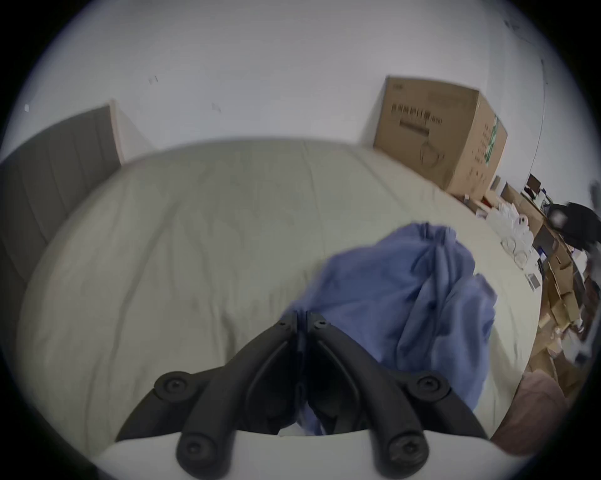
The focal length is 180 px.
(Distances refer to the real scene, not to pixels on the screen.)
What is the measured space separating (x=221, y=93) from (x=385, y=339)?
3.443 ft

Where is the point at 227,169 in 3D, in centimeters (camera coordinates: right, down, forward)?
(-20.2, -19.7, 43.8)

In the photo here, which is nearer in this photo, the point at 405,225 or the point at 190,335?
the point at 190,335

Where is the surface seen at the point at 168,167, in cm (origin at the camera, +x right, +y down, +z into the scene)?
(-43.7, -24.2, 44.9)

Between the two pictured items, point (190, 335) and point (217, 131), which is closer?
point (190, 335)

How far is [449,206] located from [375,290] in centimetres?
57.3

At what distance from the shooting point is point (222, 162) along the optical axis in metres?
0.481

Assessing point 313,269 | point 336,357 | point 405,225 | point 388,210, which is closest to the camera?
point 336,357

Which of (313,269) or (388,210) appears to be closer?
(313,269)

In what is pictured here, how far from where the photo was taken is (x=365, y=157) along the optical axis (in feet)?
2.536

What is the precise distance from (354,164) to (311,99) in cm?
49.3

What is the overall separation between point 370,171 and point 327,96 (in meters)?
0.562

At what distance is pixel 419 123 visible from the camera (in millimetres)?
616

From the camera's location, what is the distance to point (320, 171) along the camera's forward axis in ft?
1.606

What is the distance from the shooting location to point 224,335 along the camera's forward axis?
0.143 meters

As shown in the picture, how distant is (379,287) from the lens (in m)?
0.190

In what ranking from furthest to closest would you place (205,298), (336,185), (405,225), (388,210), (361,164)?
(361,164)
(336,185)
(388,210)
(405,225)
(205,298)

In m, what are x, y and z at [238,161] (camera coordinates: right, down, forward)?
(-0.192, -0.245, 0.494)

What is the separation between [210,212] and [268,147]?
0.513 metres

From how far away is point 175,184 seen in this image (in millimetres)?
356

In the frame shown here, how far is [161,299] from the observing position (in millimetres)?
153

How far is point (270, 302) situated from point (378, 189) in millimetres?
423

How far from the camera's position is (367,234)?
0.935ft
